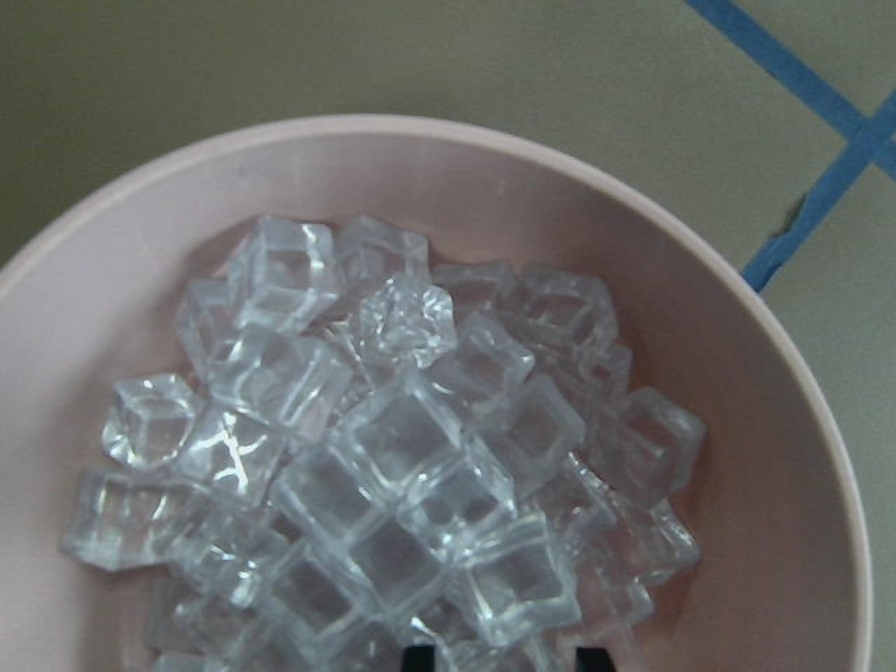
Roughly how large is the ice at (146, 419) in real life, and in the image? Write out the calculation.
Actual span ≈ 2.6 cm
Opposite edges: (126, 464), (168, 373)
Span in the image = √((168 − 126)² + (464 − 373)²) = 100 px
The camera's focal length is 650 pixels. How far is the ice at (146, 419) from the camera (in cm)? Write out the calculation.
Distance = focal length × actual span / span in the image = 650 × 2.6 / 100 = 16.9 cm
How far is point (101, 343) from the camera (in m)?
0.163
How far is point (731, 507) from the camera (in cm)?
16.7
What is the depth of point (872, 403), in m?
0.227
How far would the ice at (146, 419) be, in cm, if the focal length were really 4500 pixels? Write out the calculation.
Distance = focal length × actual span / span in the image = 4500 × 2.6 / 100 = 117.0 cm
